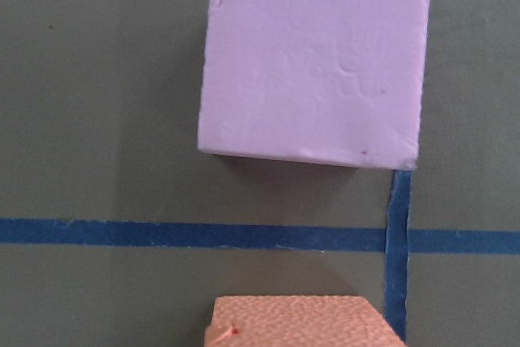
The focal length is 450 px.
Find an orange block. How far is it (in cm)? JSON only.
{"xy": [308, 342], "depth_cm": 13.1}
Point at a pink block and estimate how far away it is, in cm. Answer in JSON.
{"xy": [314, 64], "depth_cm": 12.6}
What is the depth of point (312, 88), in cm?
12.6
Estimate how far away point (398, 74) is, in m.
0.13
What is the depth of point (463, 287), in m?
0.19
